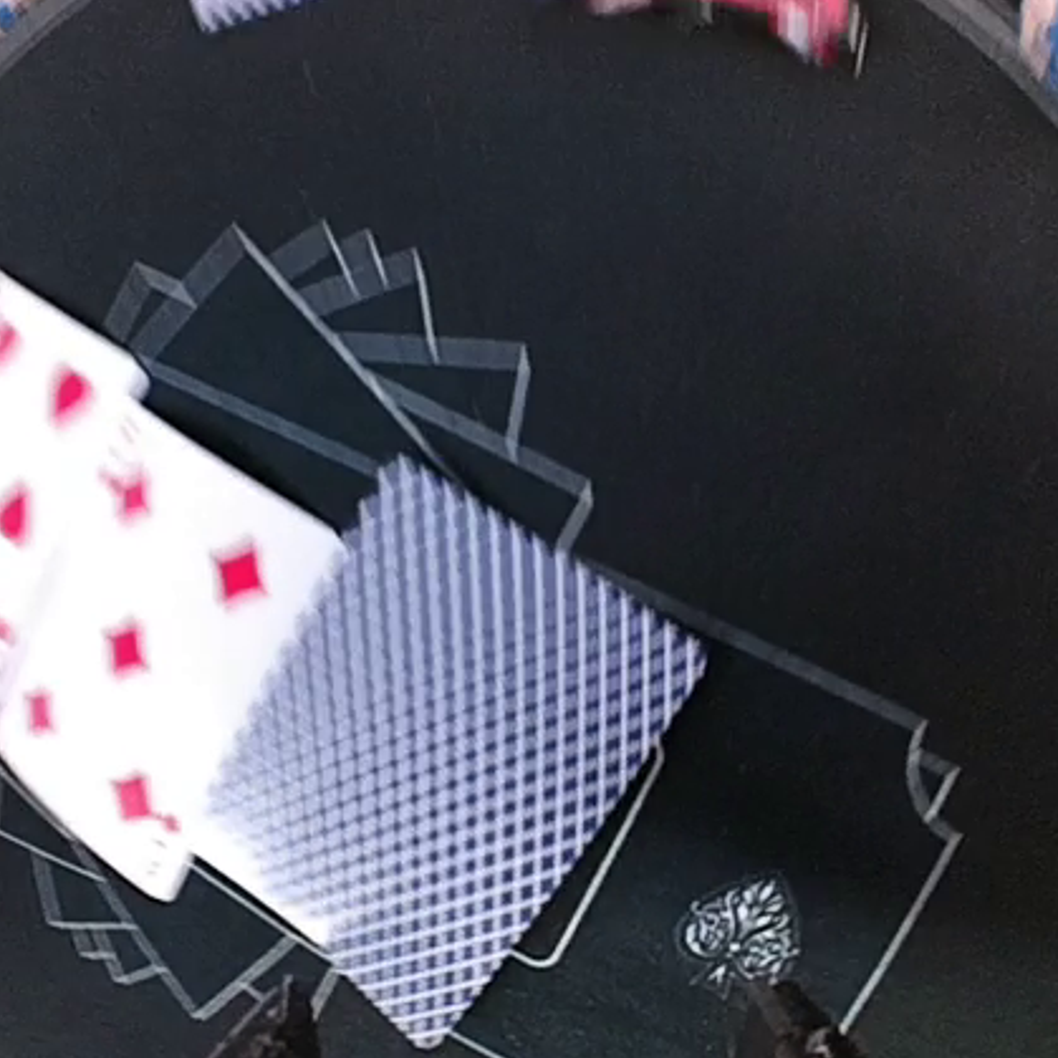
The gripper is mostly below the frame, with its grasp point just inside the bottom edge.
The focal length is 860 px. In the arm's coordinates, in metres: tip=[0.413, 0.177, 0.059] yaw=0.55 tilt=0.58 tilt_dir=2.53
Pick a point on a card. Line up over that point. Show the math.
Card: at (183, 589)
Where the gripper would land: (598, 925)
Offset right in the picture ≈ -0.077 m
Offset up in the picture ≈ 0.059 m
Picture right, in the arm's axes = (cos(yaw), sin(yaw)) = (cos(0.55), sin(0.55)) = (0.853, 0.523)
Picture up, in the arm's axes = (-sin(yaw), cos(yaw)) = (-0.523, 0.853)
Move = offset right × picture right + offset up × picture up = -0.077 × (0.853, 0.523) + 0.059 × (-0.523, 0.853) = (-0.097, 0.010) m
Target = tip + move = (0.413, 0.177) + (-0.097, 0.010) = (0.316, 0.187) m
Distance to move = √((-0.097)² + 0.010²) = 0.098 m
Already lined up (within 0.02 m)? 0.098 ≥ 0.02, so no
